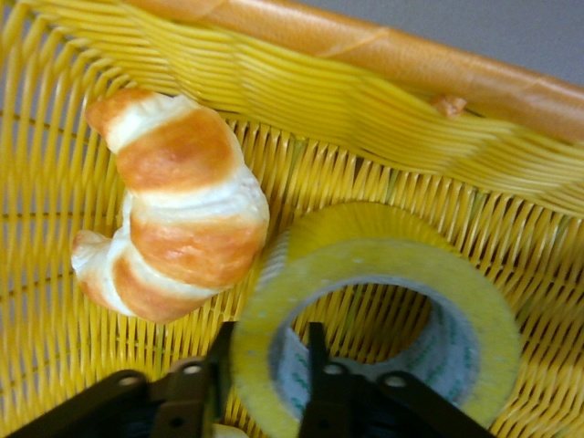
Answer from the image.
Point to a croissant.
(177,206)

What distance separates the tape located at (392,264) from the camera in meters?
0.124

